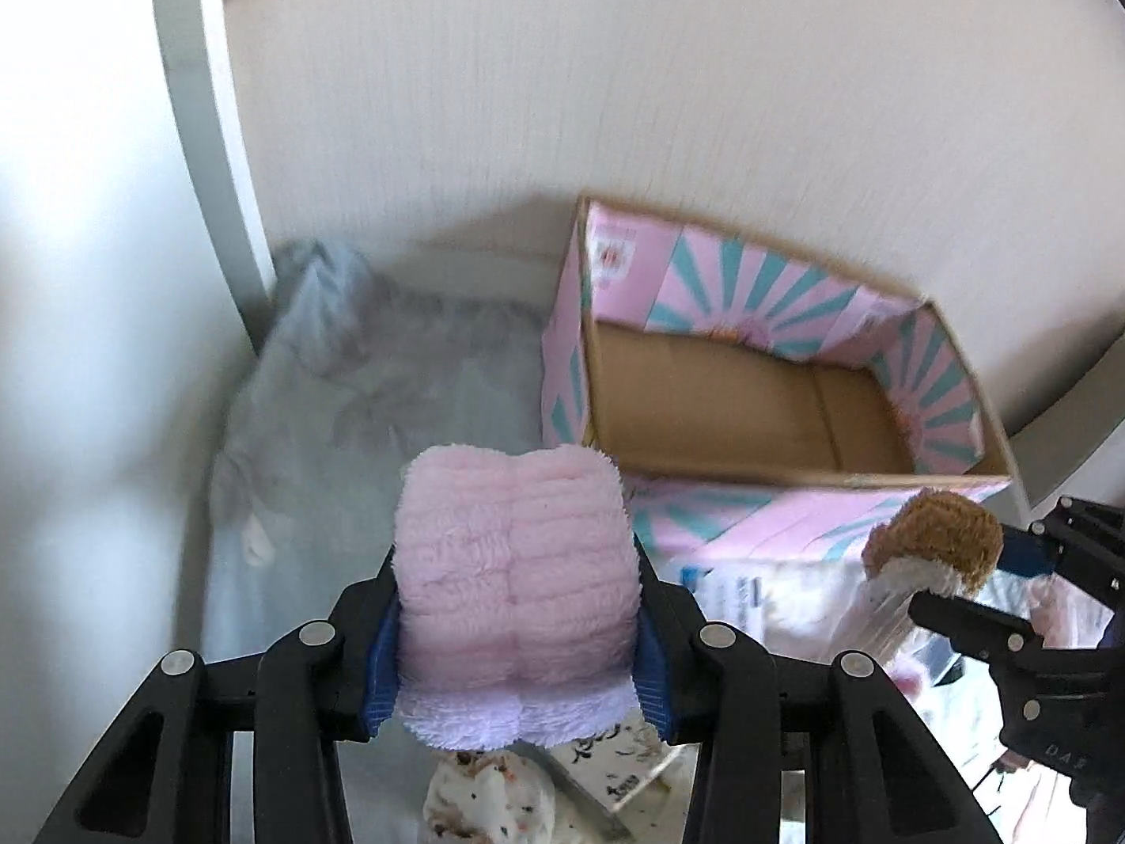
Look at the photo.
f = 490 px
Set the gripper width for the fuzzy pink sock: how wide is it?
4.9 cm
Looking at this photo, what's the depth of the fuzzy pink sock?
9.8 cm
